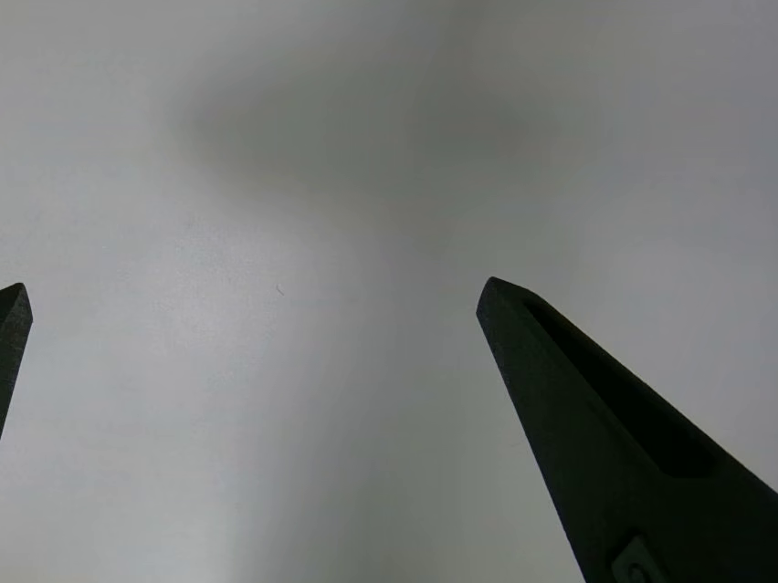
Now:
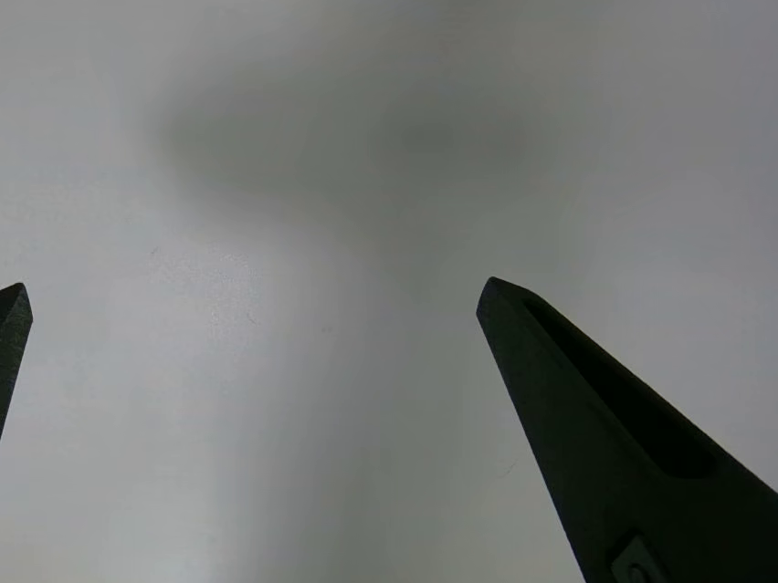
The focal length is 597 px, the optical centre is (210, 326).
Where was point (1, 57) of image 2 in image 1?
[50, 44]
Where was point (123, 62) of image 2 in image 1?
[165, 49]
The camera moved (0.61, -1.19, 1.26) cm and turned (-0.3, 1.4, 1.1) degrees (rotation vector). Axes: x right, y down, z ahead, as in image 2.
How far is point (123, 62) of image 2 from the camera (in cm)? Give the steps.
In image 1: (165, 49)
Lens distortion: small
Without the rotation = (165, 49) rotated by (0.3, -1.4, -1.1) degrees = (145, 46)
Disparity in x = 145 − 123 = 22 px
Pixels from centre = 145 − 210 = -65 px
Depth = (focal length × move right − pixels from centre × move ahead) ÷ disparity = (597 × 0.61 − (-65) × 1.26) ÷ 22 = (364.17 − (-81.9)) ÷ 22 = 446.07 ÷ 22 = 20.3 cm
